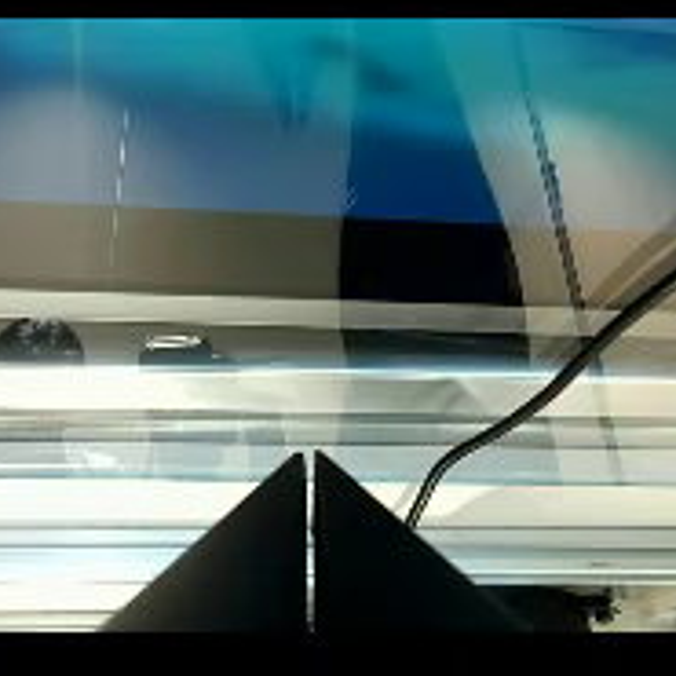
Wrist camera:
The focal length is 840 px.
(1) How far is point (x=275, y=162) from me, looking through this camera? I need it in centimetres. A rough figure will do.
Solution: The z-distance from the camera to point (x=275, y=162) is 41 cm.
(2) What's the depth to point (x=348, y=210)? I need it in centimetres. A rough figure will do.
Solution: Looking through the camera, point (x=348, y=210) is about 41 cm away.
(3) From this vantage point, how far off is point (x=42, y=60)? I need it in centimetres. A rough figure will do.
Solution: The range from the camera to point (x=42, y=60) is 40 cm.
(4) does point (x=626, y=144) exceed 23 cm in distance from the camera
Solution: yes
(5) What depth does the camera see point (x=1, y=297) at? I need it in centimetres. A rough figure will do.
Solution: Measured from the camera, point (x=1, y=297) is 37 cm away.
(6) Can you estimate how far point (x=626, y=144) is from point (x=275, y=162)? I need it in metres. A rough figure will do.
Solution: The direct distance between point (x=275, y=162) and point (x=626, y=144) works out to 0.19 m.
